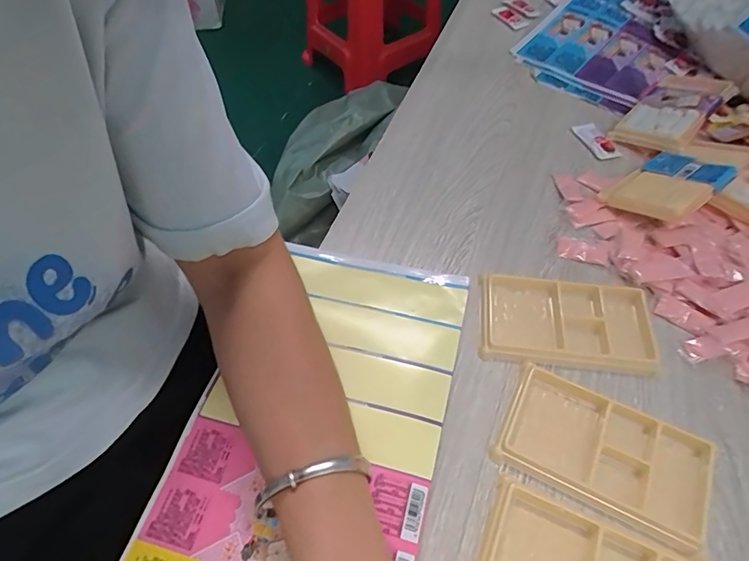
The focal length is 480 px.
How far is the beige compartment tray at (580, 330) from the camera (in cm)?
38.0
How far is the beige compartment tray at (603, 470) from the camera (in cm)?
32.8
